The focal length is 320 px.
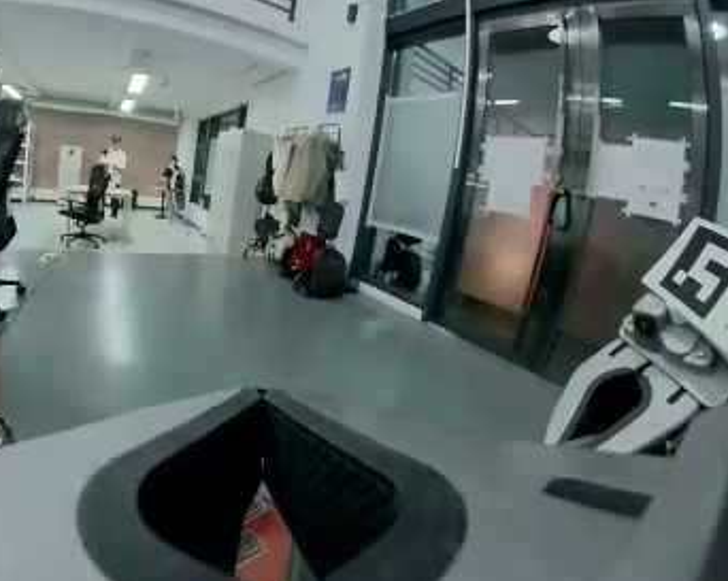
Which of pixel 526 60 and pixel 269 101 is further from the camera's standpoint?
pixel 269 101

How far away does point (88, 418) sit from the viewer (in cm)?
87.2

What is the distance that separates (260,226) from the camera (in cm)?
352.1

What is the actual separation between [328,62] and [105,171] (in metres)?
3.304

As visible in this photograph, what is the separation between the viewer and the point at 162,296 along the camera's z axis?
2.050m

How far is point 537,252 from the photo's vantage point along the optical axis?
2.277 metres

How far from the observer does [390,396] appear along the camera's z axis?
1717mm

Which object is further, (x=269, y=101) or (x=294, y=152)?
(x=269, y=101)

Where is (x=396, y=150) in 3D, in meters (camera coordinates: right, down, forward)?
(0.373, -1.346, 3.028)

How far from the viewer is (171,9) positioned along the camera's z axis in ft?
6.576

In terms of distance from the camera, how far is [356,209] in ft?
10.825

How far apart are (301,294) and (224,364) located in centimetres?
144.5

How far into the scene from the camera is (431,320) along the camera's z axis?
292.0 cm

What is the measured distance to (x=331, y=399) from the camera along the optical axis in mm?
1556

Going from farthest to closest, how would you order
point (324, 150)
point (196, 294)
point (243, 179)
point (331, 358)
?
point (243, 179) → point (324, 150) → point (196, 294) → point (331, 358)

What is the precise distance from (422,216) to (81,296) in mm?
2835

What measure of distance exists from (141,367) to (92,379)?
9.57 inches

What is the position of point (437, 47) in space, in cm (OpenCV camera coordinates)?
(82.5, -217.1, 256.3)

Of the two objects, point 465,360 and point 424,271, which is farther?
point 424,271

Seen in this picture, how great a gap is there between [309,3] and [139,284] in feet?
12.879

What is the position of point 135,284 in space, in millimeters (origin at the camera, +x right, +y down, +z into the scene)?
(-1757, 7, 2089)

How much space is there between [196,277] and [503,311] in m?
2.551

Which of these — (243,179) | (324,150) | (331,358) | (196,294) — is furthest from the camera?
(243,179)
